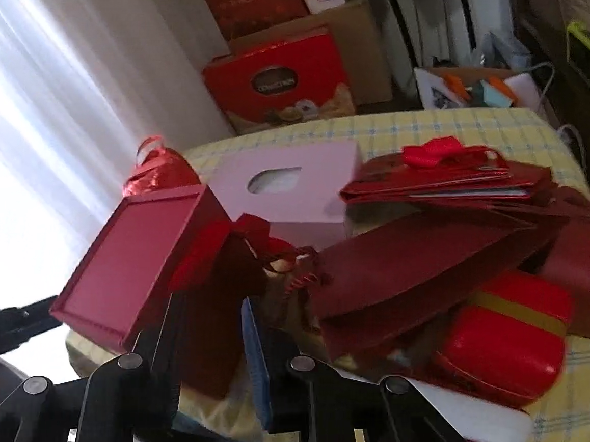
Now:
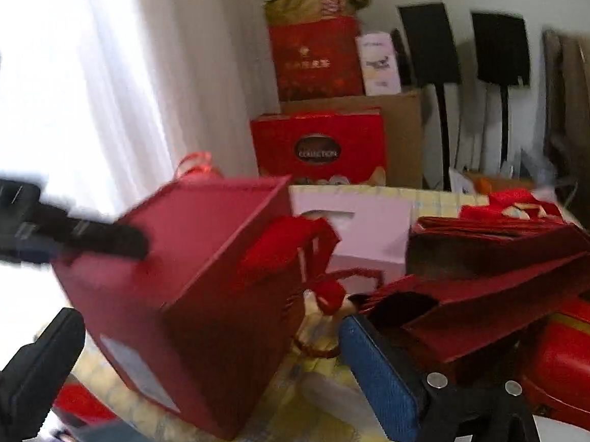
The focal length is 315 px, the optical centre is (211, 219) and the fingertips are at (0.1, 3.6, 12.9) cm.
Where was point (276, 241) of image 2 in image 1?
[196, 258]
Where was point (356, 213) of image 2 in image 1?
[303, 167]
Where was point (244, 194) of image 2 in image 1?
[177, 204]
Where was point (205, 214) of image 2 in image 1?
[148, 233]
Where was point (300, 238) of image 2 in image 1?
[217, 249]
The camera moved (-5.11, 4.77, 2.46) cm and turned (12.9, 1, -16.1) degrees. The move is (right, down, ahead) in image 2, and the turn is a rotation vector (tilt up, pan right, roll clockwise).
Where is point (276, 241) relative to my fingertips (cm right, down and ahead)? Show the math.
Same point in image 1: (196, 258)
Lens distortion: small
Without the rotation = (196, 258) rotated by (-12.9, -1, 16.1) degrees = (168, 326)
Disparity in x = 168 − 276 = -108 px
Pixels from centre = 168 − 211 = -43 px
Depth = (focal length × move right − pixels from centre × move ahead) ÷ disparity = (315 × (-5.11) − (-43) × 2.46) ÷ (-108) = (-1609.65 − (-105.78)) ÷ (-108) = -1503.87 ÷ (-108) = 13.9 cm
Right of the camera = (x − centre x) × depth ÷ focal length = (276 − 211) × 13.9 ÷ 315 = 2.9 cm
Down from the camera = (y − centre y) × depth ÷ focal length = (241 − 219) × 13.9 ÷ 315 = 1.0 cm
From the fingertips = (right, down, depth) − fingertips = (2.9, 1.0, 13.9) − (0.1, 3.6, 12.9) = (2.8, -2.6, 1.0) cm
If I closed now, would that point be between the fingertips? no
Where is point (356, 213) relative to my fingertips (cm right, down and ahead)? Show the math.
Same point in image 1: (303, 167)
Lens distortion: too large to triangulate
Depth ≈ 27.3 cm
Right of the camera ≈ 13.6 cm
Down from the camera ≈ -0.6 cm
From the fingertips = (right, down, depth) − fingertips = (13.6, -0.6, 27.3) − (0.1, 3.6, 12.9) = (13.5, -4.2, 14.4) cm
If I closed now, would that point be between the fingertips? no
